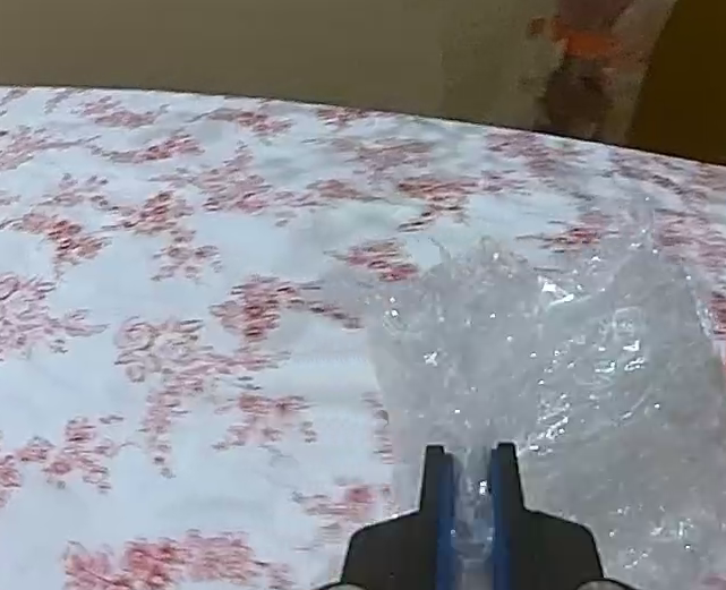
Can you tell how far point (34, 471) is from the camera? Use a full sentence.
The camera sees point (34, 471) at a depth of 0.21 meters.
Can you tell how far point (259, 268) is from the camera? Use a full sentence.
The camera sees point (259, 268) at a depth of 0.31 meters.
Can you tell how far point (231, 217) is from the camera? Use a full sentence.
The camera sees point (231, 217) at a depth of 0.34 meters.
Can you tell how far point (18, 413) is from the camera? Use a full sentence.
The camera sees point (18, 413) at a depth of 0.23 meters.
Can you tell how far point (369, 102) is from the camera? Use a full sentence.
The camera sees point (369, 102) at a depth of 0.85 meters.
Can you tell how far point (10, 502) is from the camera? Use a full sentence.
The camera sees point (10, 502) at a depth of 0.20 meters.
